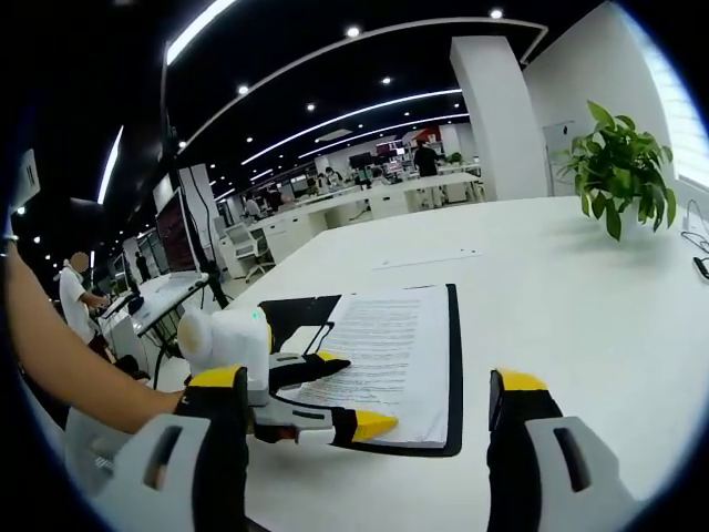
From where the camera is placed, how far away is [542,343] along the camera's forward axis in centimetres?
22.7

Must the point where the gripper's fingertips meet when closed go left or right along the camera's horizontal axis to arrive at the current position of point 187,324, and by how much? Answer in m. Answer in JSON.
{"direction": "left", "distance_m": 0.122}

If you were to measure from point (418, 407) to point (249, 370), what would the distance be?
6.52 inches

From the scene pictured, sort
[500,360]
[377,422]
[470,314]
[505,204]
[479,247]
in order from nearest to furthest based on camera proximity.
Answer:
1. [377,422]
2. [500,360]
3. [470,314]
4. [479,247]
5. [505,204]

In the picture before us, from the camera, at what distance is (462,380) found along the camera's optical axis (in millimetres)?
229

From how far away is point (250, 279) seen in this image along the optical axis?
3.260 meters

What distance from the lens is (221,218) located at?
348.5 centimetres

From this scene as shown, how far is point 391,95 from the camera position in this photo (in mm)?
3971

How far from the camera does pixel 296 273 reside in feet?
2.411

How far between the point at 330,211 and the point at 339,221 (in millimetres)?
216

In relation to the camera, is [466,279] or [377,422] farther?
[466,279]

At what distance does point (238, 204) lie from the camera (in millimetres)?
5273

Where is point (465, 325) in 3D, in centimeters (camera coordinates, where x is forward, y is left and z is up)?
(31.2, -14.9, -7.7)

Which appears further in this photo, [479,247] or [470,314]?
[479,247]

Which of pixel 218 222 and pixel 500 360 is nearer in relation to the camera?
pixel 500 360

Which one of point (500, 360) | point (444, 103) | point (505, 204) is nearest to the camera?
point (500, 360)

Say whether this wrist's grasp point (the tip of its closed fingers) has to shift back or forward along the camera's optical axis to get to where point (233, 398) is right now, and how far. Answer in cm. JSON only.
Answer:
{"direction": "back", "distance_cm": 2.6}

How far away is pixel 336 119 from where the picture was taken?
4434 mm

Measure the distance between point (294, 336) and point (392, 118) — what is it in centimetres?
639.9

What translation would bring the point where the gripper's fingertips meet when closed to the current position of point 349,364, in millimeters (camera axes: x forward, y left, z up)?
(159, 22, -56)

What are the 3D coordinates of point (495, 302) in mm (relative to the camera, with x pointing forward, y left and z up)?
(335, -214, -49)

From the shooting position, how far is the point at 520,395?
102mm

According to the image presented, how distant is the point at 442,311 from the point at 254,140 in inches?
223.47

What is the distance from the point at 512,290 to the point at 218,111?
3958 mm

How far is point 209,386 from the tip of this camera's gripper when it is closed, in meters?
0.096

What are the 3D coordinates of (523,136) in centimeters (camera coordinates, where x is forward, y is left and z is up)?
(186.3, -181.8, 153.8)

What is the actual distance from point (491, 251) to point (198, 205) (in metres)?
5.092
